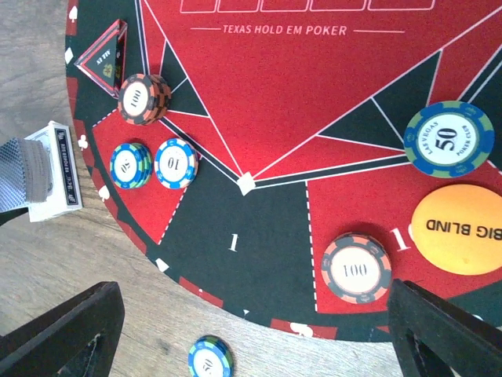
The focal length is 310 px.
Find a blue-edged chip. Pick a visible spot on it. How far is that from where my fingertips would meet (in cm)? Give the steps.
Where the fingertips would meet: pixel (254, 299), depth ~ 9.5 cm
Blue-edged chip: pixel (450, 135), depth ~ 15.6 cm
Ahead = object depth - fingertip depth = 15.6 - 9.5 = 6.1 cm
Right of the fingertips ~ 10.2 cm
Down from the fingertips ~ -6.2 cm
Distance = sqrt(ahead**2 + right**2 + down**2) = sqrt(6.1**2 + 10.2**2 + (-6.2)**2) = 13.4 cm
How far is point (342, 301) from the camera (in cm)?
19.6
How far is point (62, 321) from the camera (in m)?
0.07
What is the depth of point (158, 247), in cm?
26.6
